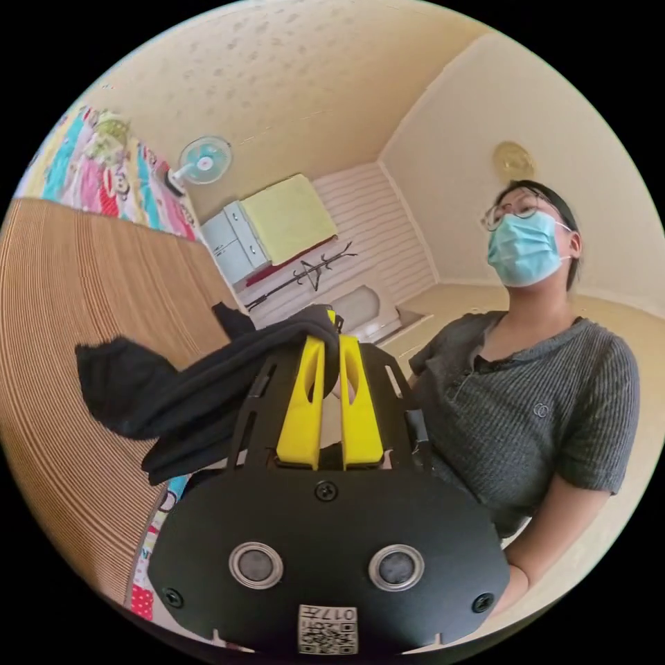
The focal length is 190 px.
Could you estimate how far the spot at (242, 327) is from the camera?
The spot at (242, 327) sits about 130 cm away.
